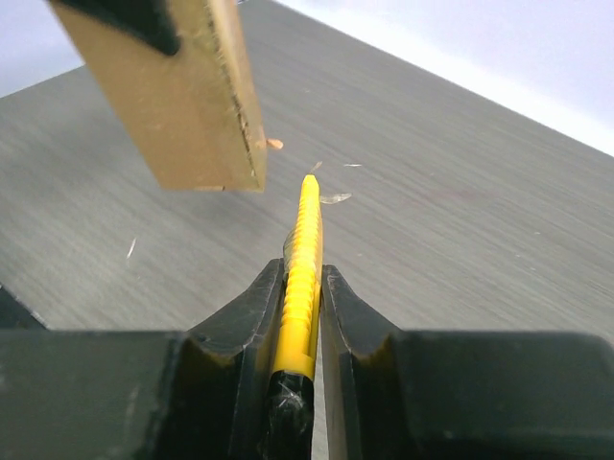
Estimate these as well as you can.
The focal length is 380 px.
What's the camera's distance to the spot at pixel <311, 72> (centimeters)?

64.4

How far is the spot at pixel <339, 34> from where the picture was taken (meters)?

0.747

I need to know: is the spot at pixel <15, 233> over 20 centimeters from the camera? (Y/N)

Y.

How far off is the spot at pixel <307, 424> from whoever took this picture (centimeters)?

8.5

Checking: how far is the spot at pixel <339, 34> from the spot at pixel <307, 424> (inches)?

31.3

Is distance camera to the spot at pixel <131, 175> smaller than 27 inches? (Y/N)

Y.

